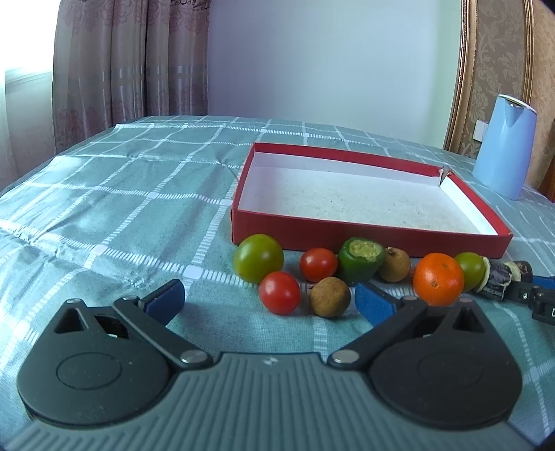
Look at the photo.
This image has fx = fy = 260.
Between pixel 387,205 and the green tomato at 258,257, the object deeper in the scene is pixel 387,205.
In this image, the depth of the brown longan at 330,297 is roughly 151 mm.
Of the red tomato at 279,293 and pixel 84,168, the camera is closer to the red tomato at 279,293.
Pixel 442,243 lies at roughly 201 mm from the camera.
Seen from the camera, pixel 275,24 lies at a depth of 981 mm.
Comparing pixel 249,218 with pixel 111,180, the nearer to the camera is pixel 249,218.
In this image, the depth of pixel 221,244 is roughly 214 mm.
